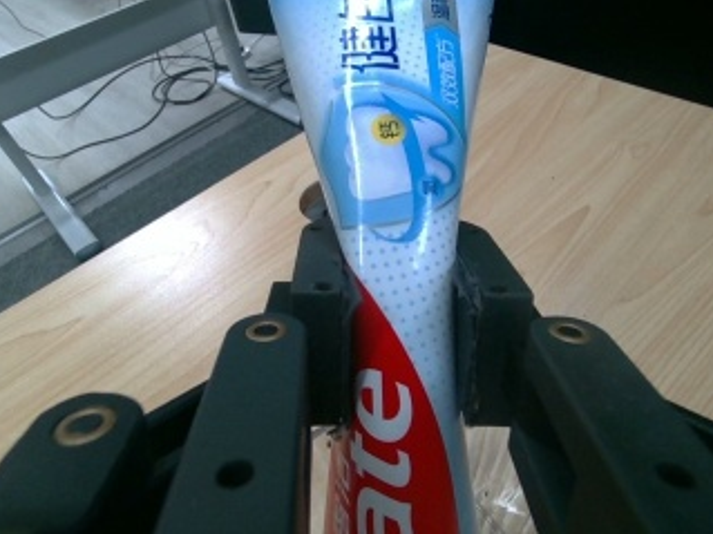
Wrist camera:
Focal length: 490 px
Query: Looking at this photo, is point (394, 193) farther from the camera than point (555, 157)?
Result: No
